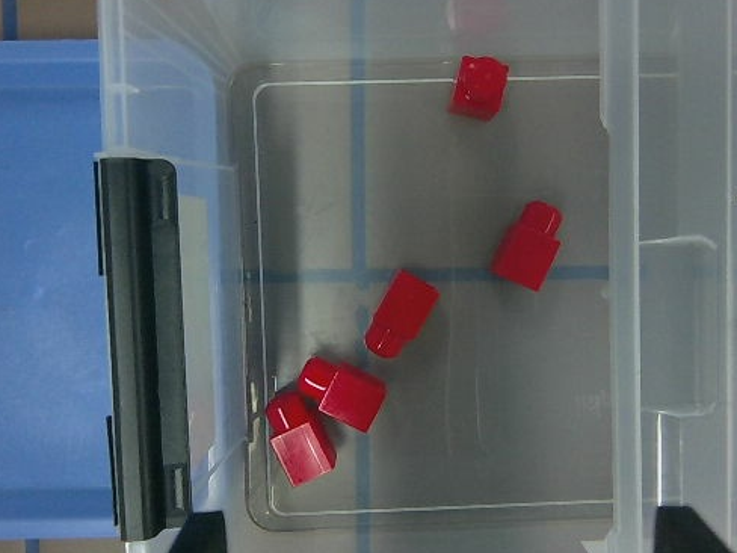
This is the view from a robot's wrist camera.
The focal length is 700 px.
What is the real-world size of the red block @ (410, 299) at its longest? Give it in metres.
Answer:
The object referred to as the red block @ (410, 299) is roughly 0.058 m long.
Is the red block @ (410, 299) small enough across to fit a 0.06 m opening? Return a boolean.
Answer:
true
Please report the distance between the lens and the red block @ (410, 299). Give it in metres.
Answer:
The camera depth at the red block @ (410, 299) is 0.461 m.
